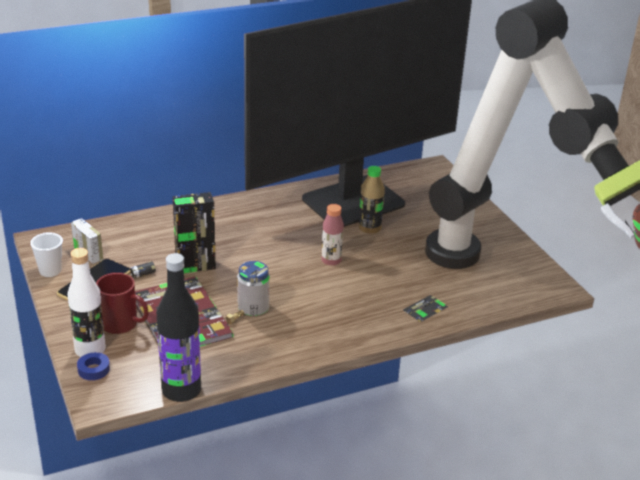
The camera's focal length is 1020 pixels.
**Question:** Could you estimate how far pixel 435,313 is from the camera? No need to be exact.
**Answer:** 2.2 m

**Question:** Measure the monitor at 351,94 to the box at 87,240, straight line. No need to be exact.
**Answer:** 0.7 m

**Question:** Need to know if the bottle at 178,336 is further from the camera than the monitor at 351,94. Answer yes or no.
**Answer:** No

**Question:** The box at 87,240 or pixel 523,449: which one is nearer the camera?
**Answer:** The box at 87,240

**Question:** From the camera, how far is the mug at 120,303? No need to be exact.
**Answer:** 2.0 m

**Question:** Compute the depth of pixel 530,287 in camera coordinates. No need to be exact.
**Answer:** 2.3 m

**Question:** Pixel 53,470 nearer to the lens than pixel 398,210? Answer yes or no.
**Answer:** No

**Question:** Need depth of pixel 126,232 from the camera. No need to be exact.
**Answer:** 2.4 m

